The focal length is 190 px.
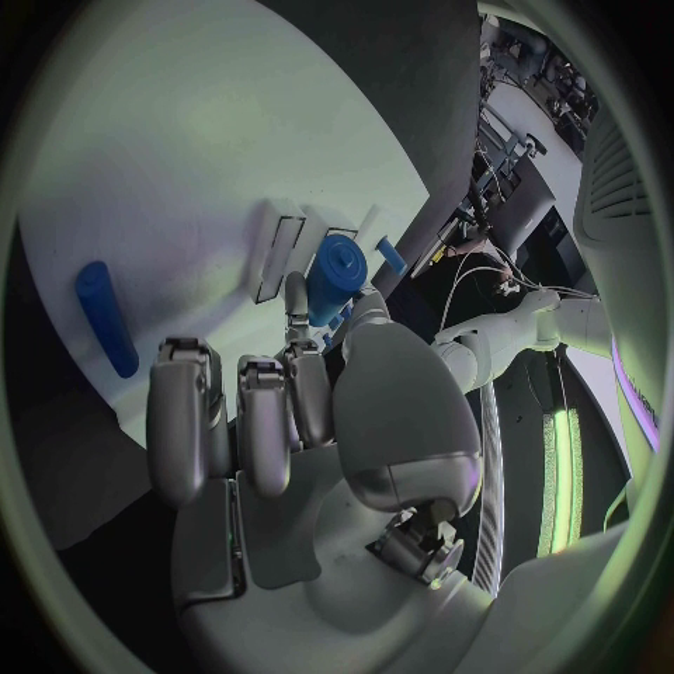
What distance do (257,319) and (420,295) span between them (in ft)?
8.427

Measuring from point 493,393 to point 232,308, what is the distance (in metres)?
3.157

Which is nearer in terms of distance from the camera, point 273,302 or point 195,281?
point 195,281

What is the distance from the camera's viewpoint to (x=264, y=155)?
6.7 cm

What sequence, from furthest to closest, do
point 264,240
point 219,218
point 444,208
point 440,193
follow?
point 444,208 → point 440,193 → point 264,240 → point 219,218

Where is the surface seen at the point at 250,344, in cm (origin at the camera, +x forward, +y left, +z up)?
(18.1, 8.2, -0.7)

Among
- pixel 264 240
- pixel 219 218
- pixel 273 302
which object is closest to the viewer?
pixel 219 218

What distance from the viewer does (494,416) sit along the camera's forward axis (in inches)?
73.08

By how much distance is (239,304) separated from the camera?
12.7cm

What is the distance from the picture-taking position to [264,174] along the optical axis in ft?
0.245

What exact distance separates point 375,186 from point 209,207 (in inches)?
5.27

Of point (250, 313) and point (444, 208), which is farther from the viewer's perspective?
point (444, 208)

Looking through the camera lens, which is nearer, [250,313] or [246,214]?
[246,214]

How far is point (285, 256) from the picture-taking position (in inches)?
4.36

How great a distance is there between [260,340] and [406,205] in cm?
22.7

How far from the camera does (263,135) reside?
0.060 meters

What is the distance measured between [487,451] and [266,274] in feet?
8.938

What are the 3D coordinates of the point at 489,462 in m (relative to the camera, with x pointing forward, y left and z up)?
(1.542, -1.826, -1.175)

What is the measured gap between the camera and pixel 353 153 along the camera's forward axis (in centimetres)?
10.0

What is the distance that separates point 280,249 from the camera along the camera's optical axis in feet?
0.337

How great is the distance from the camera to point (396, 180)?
0.516ft

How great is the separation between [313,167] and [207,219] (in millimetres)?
62

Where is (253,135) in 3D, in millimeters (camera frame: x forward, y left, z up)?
(57, 32, 66)
